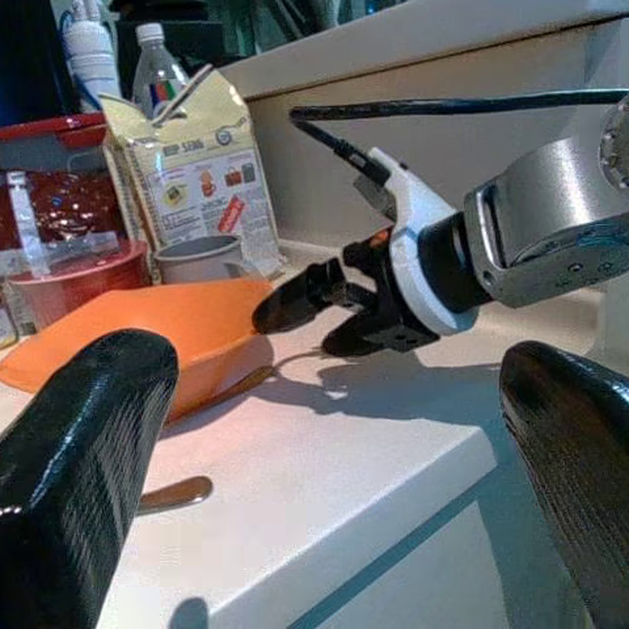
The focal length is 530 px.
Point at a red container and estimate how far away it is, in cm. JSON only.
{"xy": [80, 281], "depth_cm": 46.2}
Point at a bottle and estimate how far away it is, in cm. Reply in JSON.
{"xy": [159, 77], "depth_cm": 59.1}
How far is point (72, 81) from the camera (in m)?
0.70
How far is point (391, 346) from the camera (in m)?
0.29
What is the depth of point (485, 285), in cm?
23.4
